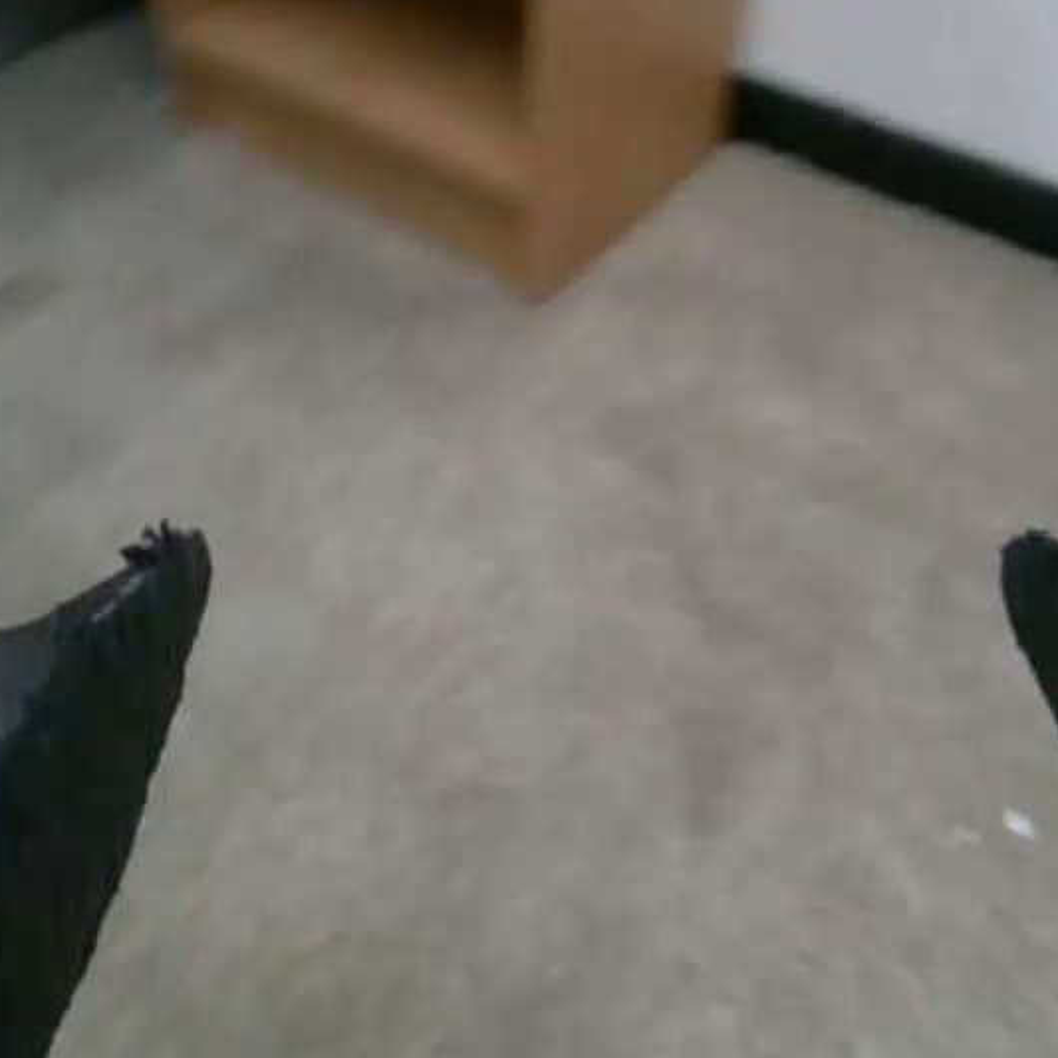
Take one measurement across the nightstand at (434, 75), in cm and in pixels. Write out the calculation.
Actual size ≈ 49.1 cm
Edges: (173, 75), (729, 75)
Apparent size = 729 - 173 = 556 px
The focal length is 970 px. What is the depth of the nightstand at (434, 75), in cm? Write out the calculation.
Distance from the camera = focal length * actual size / apparent size = 970 * 49.1 / 556 = 85.7 cm
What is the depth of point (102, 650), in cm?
9.7
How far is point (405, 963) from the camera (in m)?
0.393
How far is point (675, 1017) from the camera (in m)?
0.386
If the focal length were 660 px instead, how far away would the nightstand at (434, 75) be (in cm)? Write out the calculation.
Distance from the camera = focal length * actual size / apparent size = 660 * 49.1 / 556 = 58.3 cm
